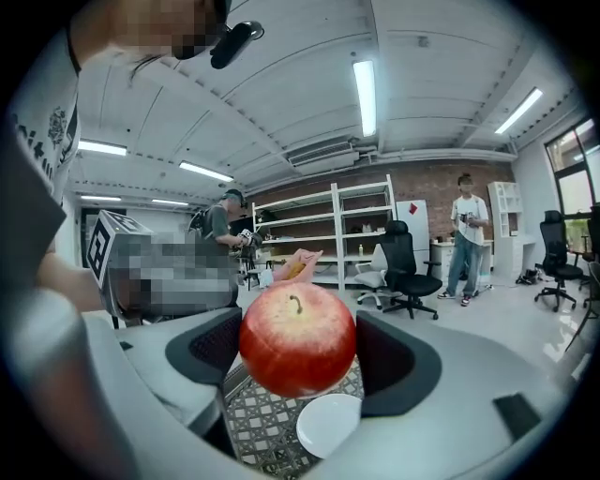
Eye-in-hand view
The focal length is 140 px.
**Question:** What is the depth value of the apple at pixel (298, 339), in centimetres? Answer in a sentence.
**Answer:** From the viewpoint of this photo, the apple at pixel (298, 339) is 6 cm away.

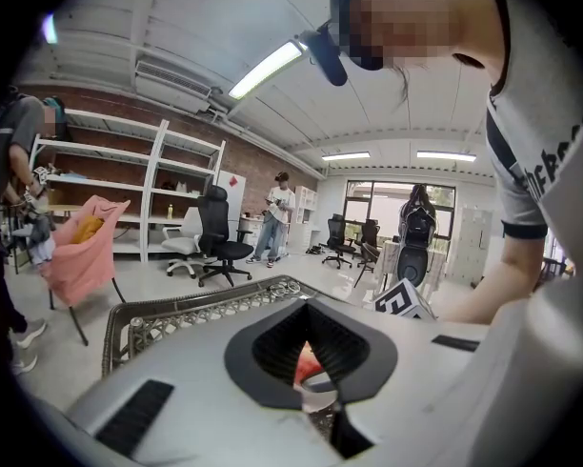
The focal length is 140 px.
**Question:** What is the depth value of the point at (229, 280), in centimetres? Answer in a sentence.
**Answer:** From the viewpoint of this photo, the point at (229, 280) is 144 cm away.

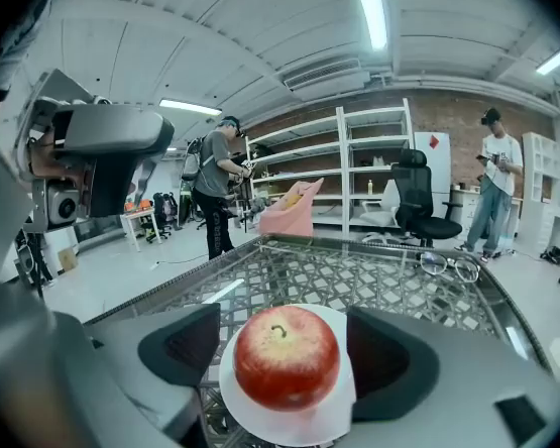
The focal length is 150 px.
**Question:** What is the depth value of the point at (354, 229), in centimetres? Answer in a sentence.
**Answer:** From the viewpoint of this photo, the point at (354, 229) is 213 cm away.

